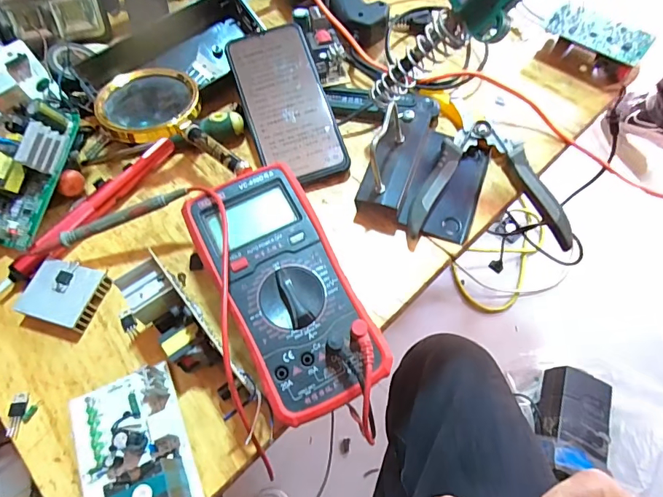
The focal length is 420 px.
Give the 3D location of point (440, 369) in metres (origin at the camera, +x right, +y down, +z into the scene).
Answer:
(0.121, 0.134, 0.469)

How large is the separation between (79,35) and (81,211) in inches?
9.36

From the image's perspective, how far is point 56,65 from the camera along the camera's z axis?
0.42m

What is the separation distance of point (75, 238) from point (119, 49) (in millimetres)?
202

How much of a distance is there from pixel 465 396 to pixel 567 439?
0.39m

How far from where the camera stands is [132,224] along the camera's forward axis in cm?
37.6

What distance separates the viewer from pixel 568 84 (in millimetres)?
435

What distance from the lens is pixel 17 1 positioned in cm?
41.5

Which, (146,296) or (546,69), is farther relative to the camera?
(546,69)

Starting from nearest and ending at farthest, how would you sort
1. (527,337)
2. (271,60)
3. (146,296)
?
(146,296) → (271,60) → (527,337)

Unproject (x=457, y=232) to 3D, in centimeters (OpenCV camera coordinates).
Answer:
(10.6, -1.4, 35.5)

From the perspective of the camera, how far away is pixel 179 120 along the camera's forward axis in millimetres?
370

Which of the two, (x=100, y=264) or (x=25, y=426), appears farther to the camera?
(x=100, y=264)

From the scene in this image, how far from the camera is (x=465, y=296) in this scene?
903 mm

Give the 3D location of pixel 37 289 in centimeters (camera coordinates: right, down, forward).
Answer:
(-23.2, 3.3, 33.2)

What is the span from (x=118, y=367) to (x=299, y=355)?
147mm

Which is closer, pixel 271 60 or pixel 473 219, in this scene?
pixel 473 219

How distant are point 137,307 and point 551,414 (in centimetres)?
73.1

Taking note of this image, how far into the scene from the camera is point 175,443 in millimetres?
287

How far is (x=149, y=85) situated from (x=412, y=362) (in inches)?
16.40

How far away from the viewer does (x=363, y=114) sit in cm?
40.3

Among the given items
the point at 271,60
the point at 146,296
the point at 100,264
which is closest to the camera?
the point at 146,296

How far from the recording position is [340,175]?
15.26 inches
